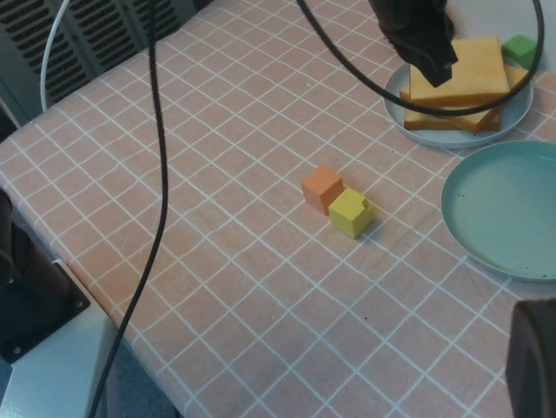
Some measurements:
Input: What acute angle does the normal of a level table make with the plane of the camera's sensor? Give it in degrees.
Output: 48
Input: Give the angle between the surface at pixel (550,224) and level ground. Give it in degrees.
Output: 0
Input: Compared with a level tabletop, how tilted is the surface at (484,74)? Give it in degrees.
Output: 1
